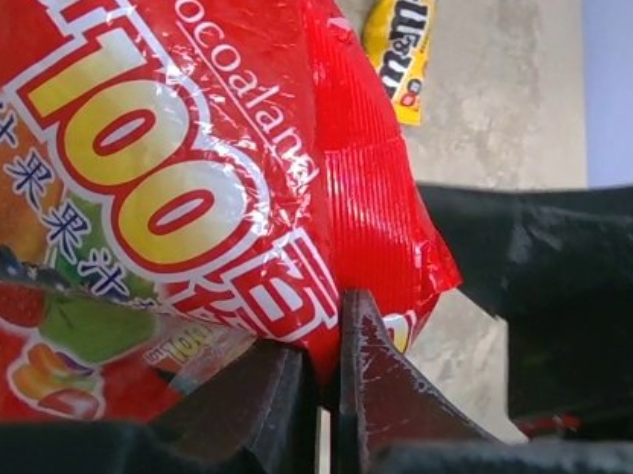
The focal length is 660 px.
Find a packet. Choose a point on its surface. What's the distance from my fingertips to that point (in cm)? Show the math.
Where the fingertips would meet: at (333, 305), depth ≈ 14.8 cm
Packet: at (399, 22), depth ≈ 44.9 cm
Ahead = object depth − fingertip depth = 44.9 − 14.8 = 30.1 cm
Right of the fingertips ≈ 3.0 cm
Down from the fingertips ≈ -14.3 cm
Distance = √(ahead² + right² + down²) = √(30.1² + 3.0² + (-14.3)²) = 33.5 cm
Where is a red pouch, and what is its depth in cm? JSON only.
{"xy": [108, 189], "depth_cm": 10.2}
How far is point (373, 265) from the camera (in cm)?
13.6
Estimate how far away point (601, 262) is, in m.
0.204
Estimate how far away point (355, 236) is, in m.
0.132
